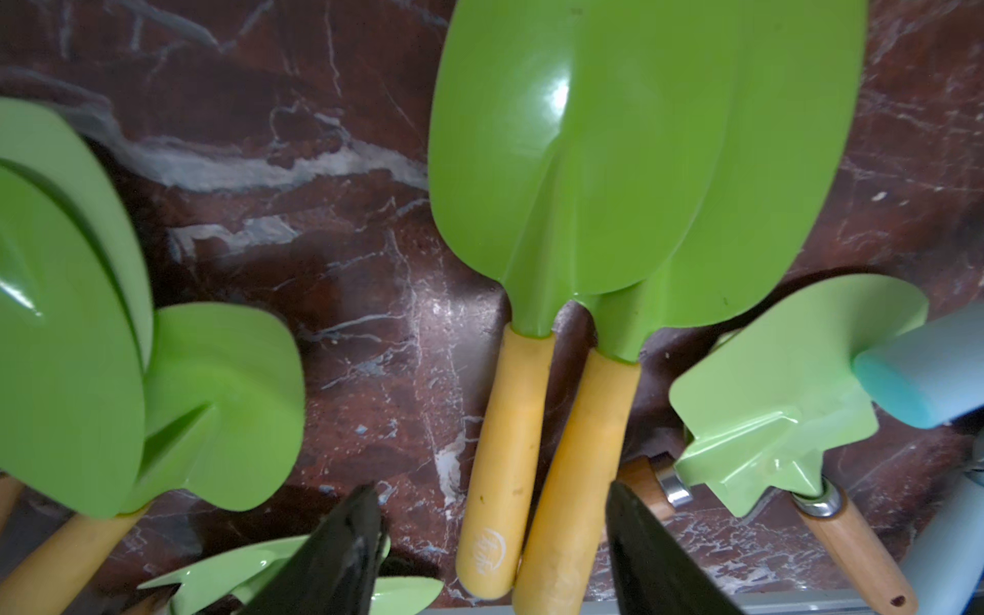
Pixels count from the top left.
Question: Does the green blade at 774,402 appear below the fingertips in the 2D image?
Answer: no

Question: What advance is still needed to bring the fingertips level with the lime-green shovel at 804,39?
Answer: approx. 3.4 centimetres

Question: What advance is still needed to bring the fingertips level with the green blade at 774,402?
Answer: approx. 4.1 centimetres

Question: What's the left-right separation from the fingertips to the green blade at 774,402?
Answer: right by 11.1 centimetres

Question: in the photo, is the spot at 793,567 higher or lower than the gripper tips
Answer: lower

